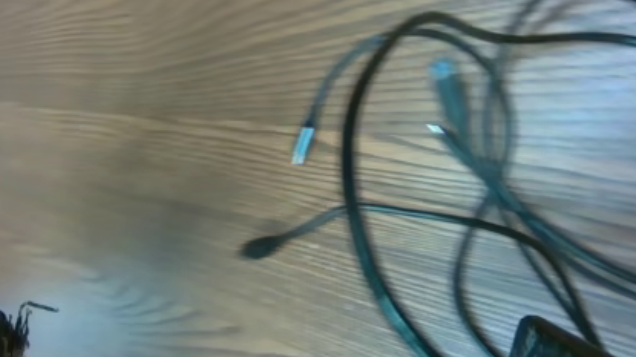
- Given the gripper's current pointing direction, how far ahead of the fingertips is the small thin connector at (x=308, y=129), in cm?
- Approximately 26.8 cm.
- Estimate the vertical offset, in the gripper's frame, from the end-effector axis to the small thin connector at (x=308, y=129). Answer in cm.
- Down 6.2 cm.
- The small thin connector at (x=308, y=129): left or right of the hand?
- Right.
